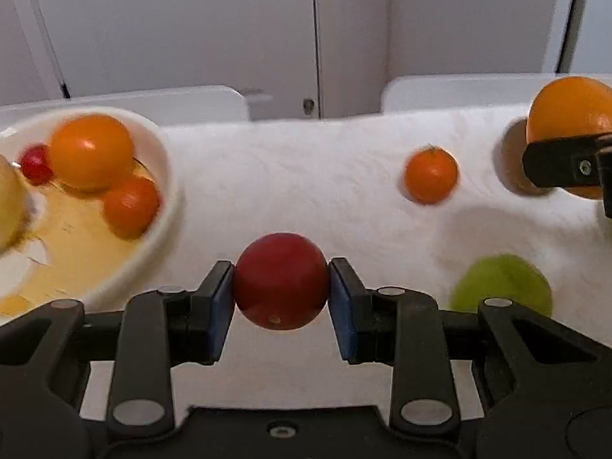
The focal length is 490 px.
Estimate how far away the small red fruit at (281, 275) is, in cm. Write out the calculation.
Real size ≈ 2.9 cm
Edge pixels: (281, 233), (281, 329)
Size in the image = 329 − 233 = 96 px
Distance from the camera = focal length × real size / size in the image = 490 × 2.9 / 96 = 14.8 cm
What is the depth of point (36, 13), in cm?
118.0
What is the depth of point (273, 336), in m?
0.24
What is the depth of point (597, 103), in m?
0.16
